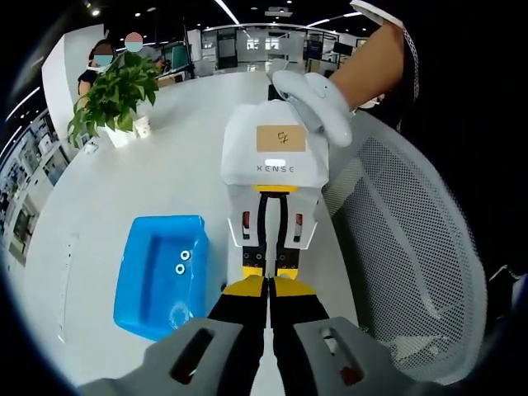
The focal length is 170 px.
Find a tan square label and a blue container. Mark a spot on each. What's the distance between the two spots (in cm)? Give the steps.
Tan square label: at (274, 138), depth ≈ 8.4 cm
Blue container: at (160, 293), depth ≈ 18.4 cm
Gap across the image ≈ 22.5 cm
Depth gap = 18.4 - 8.4 = 10.0 cm
Distance = √(gap across the image² + depth gap²) = √(22.5² + 10.0²) = 24.6 cm
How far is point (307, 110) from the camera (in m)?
0.09
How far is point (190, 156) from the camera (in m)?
0.39
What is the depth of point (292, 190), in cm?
9.7
